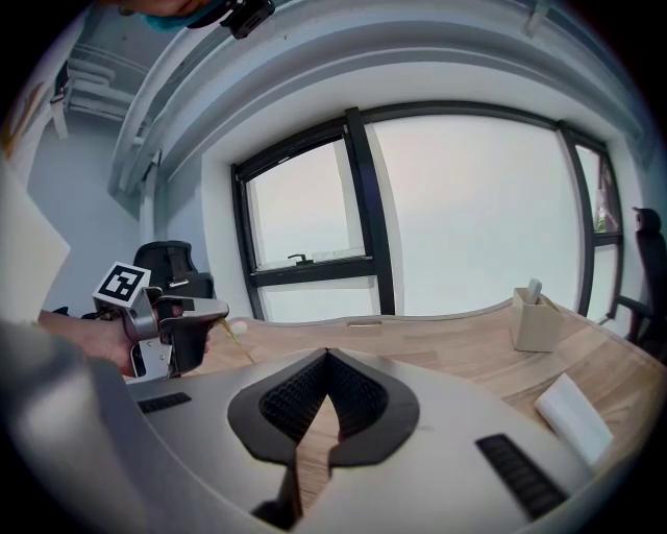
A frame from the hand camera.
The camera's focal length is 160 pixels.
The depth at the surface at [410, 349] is 316 millimeters.
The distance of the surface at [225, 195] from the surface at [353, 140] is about 852 millimeters.
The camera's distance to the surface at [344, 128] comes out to 677 millimeters.
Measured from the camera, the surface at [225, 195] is 864 millimeters away.
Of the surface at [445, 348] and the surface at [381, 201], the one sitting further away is the surface at [381, 201].
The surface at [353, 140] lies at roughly 664 millimeters from the camera.
